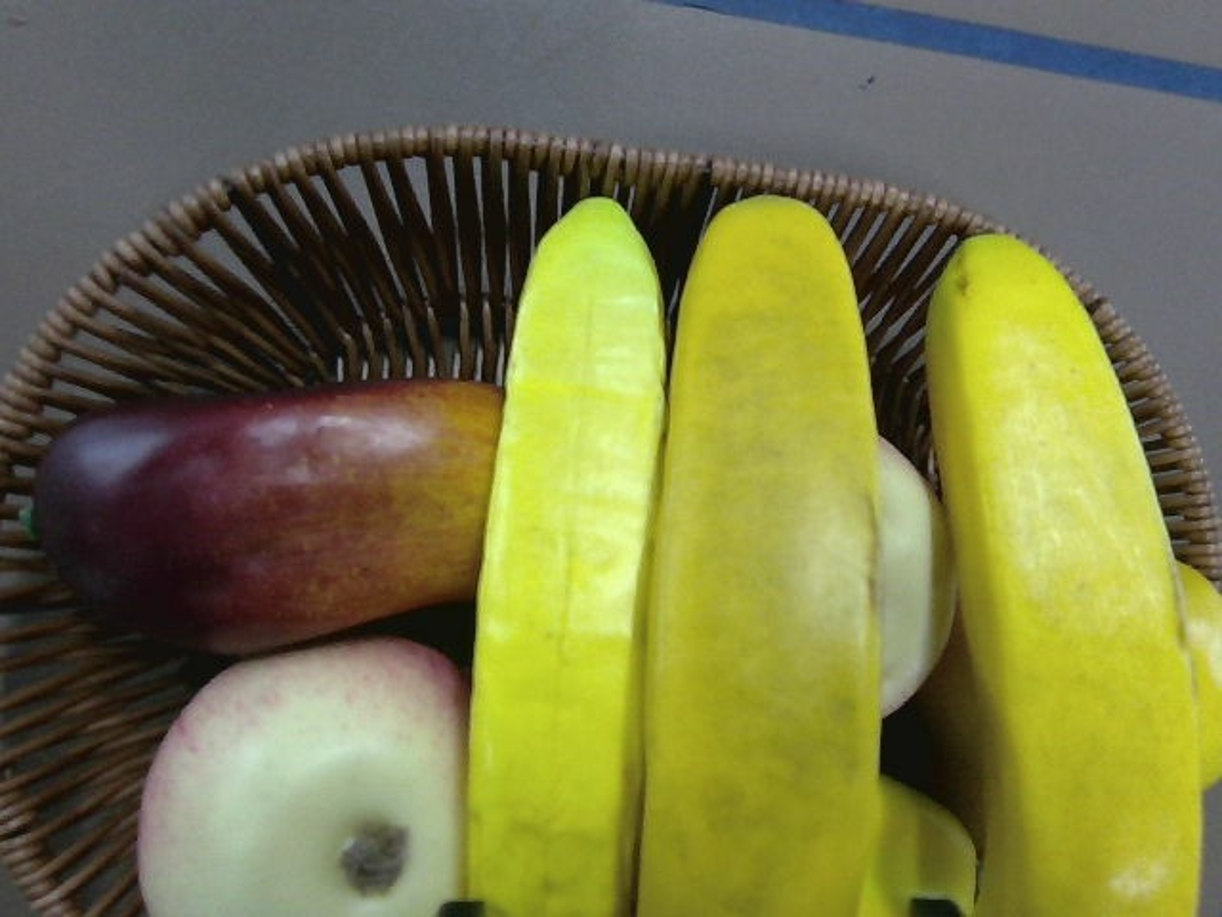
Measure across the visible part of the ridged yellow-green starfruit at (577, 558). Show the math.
Real span ≈ 2.9 cm
Edges: (484, 553), (642, 563)
Apparent span = √((642 - 484)² + (563 - 553)²) = 158 px
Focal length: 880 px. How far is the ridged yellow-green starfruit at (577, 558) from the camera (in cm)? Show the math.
Depth = focal length × real span / apparent span = 880 × 2.9 / 158 = 16.2 cm
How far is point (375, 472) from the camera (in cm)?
18.5
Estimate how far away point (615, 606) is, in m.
0.152
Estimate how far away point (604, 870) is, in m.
0.148
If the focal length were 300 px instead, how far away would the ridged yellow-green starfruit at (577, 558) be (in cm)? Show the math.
Depth = focal length × real span / apparent span = 300 × 2.9 / 158 = 5.5 cm
